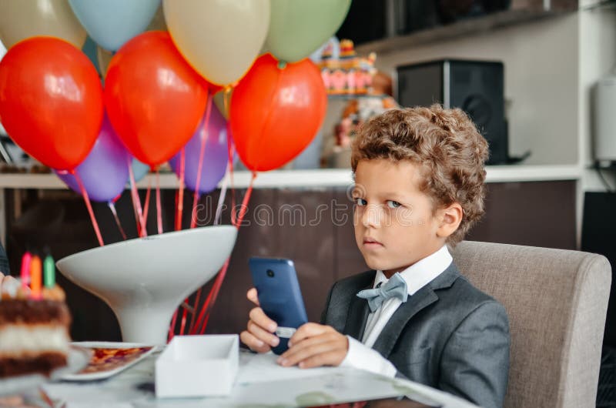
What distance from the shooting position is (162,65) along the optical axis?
5.08ft

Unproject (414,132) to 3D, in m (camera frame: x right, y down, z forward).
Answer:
(0.17, -0.12, 1.06)

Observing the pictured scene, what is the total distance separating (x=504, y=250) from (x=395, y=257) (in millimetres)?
198

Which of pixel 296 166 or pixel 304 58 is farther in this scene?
pixel 296 166

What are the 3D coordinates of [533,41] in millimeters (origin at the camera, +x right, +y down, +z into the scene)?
(1040, -748, 3041)

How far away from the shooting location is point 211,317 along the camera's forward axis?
7.77 feet

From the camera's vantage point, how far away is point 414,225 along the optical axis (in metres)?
1.06

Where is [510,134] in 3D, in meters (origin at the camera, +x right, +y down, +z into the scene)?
(0.99, -0.34, 3.21)

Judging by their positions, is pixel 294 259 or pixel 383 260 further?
pixel 294 259

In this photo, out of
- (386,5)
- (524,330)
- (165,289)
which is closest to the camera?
(524,330)

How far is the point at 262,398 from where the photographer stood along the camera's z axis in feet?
2.27

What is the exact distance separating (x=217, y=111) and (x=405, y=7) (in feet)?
7.21

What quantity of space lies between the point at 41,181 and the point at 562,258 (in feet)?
6.83

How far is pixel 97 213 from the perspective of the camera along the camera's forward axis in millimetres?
2414

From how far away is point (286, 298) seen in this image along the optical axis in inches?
34.5

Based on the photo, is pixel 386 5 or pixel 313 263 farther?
pixel 386 5

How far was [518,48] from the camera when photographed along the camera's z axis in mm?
3127

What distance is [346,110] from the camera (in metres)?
3.28

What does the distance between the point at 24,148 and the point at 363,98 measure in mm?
1883

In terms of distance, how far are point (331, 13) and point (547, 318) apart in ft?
3.25

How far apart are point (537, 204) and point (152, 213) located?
1596 millimetres

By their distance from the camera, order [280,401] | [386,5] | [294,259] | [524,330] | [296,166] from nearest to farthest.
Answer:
1. [280,401]
2. [524,330]
3. [294,259]
4. [296,166]
5. [386,5]

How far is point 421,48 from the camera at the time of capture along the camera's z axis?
385 cm
